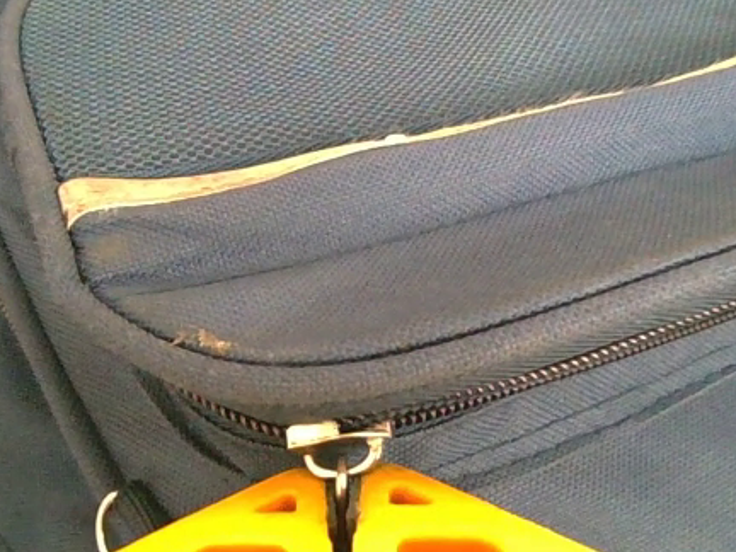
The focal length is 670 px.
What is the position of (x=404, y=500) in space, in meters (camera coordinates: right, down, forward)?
(0.004, 0.027, 0.082)

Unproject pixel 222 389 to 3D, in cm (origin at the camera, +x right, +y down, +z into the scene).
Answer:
(-1.8, 1.4, 8.0)

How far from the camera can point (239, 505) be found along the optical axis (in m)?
0.078

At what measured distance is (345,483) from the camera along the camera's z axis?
3.28 inches

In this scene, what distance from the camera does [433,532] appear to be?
0.072 meters

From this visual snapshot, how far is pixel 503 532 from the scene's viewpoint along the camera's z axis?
0.072 meters

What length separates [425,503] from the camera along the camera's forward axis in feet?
0.261

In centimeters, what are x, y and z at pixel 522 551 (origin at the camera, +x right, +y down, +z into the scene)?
(1.5, 2.8, 6.8)

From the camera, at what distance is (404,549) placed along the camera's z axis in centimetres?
7.1

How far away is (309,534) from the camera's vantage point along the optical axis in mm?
72

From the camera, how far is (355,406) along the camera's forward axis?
8.0 centimetres

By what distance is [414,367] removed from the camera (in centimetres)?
8.3
